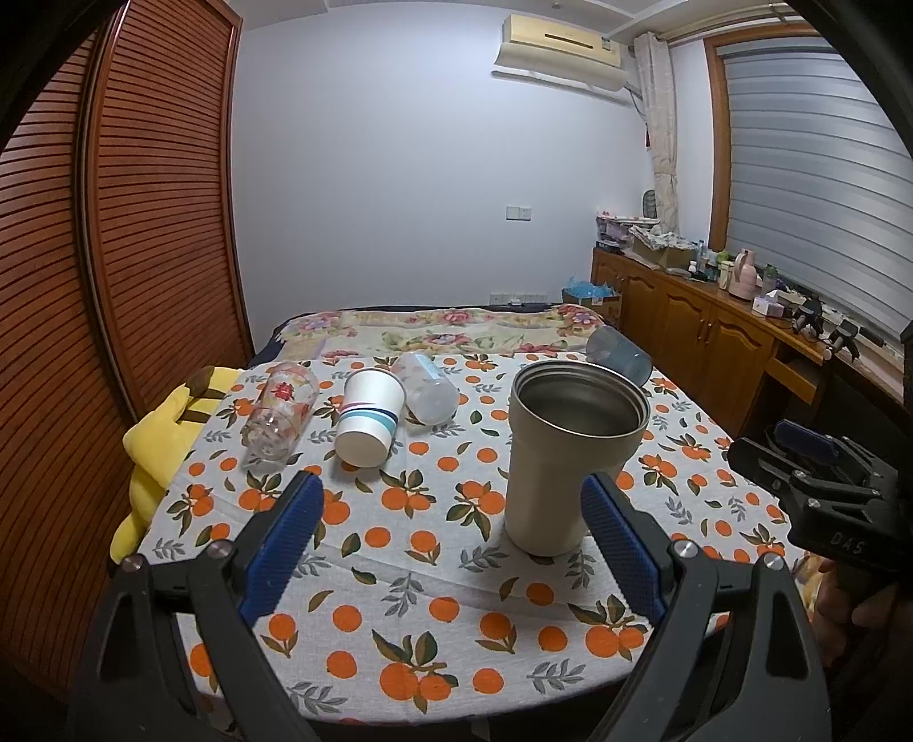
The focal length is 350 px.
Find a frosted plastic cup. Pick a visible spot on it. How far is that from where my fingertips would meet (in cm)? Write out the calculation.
Where the fingertips would meet: pixel (453, 471), depth ≈ 13.1 cm
Frosted plastic cup: pixel (428, 387), depth ≈ 37.3 cm
Ahead = object depth - fingertip depth = 37.3 - 13.1 = 24.2 cm
Right of the fingertips ≈ -2.7 cm
Down from the fingertips ≈ -2.7 cm
Total distance = sqrt(ahead^2 + right^2 + down^2) = sqrt(24.2^2 + (-2.7)^2 + (-2.7)^2) = 24.5 cm
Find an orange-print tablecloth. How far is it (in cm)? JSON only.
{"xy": [434, 513], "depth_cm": 28.3}
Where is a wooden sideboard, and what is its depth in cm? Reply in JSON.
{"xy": [712, 337], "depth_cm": 128.2}
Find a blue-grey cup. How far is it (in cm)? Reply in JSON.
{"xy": [619, 354], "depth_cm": 46.3}
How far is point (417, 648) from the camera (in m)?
0.177
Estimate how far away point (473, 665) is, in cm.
16.7
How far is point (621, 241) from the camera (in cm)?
195.4
